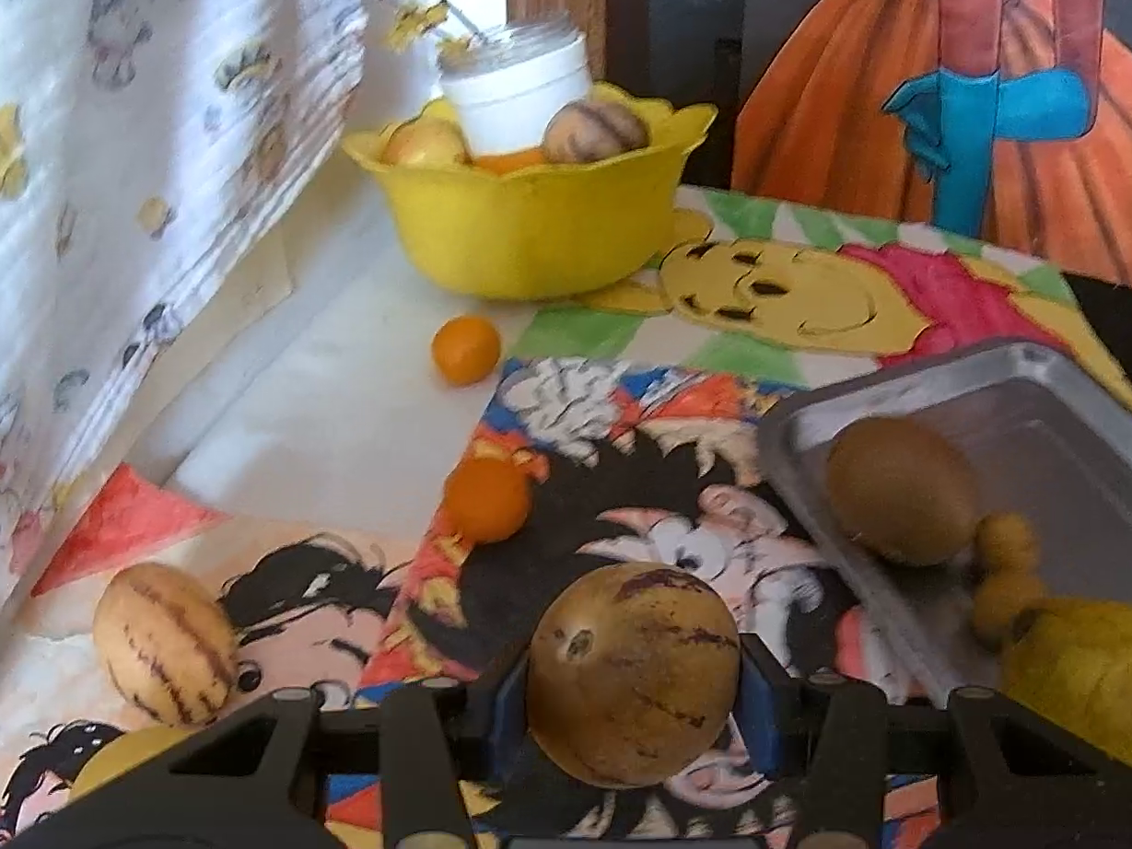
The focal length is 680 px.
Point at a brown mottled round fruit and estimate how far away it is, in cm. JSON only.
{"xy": [634, 655], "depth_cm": 12.2}
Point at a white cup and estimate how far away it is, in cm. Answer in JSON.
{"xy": [506, 90], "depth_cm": 30.0}
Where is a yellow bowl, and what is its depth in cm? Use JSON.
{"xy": [542, 231], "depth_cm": 32.9}
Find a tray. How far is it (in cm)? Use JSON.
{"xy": [1130, 527], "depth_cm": 25.1}
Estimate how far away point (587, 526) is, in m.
0.261
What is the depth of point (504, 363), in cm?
34.1
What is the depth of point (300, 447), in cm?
29.3
